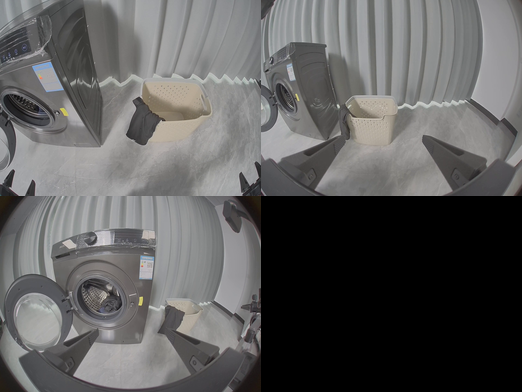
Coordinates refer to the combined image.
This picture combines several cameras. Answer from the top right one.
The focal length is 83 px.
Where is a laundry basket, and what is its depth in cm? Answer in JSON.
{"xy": [372, 128], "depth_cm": 54.9}
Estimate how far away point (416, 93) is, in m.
1.06
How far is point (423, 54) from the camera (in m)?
0.84
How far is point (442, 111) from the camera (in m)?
1.01
